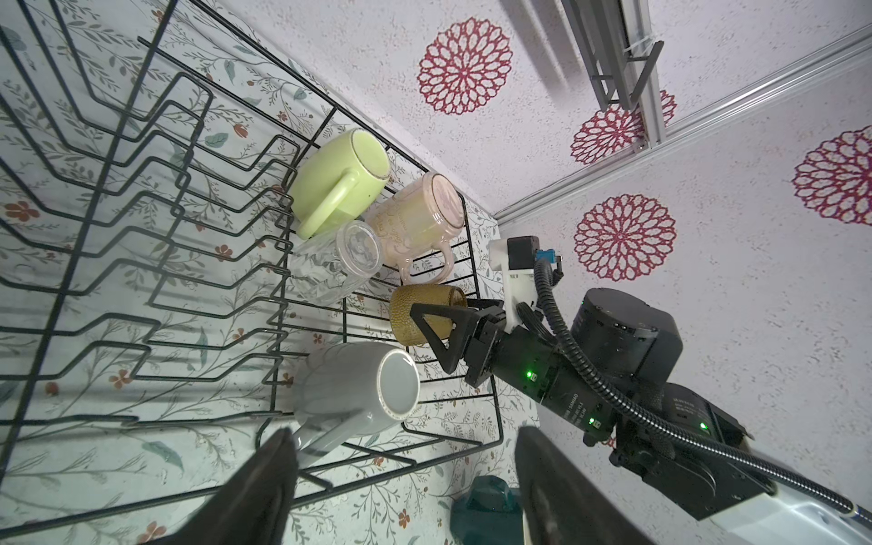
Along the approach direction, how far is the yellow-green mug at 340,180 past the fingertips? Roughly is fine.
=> 239 millimeters
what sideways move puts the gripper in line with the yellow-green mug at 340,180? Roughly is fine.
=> 72 millimeters to the left
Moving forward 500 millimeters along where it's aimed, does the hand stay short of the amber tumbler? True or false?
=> false
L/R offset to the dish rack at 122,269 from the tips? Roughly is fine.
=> 227 millimeters to the left
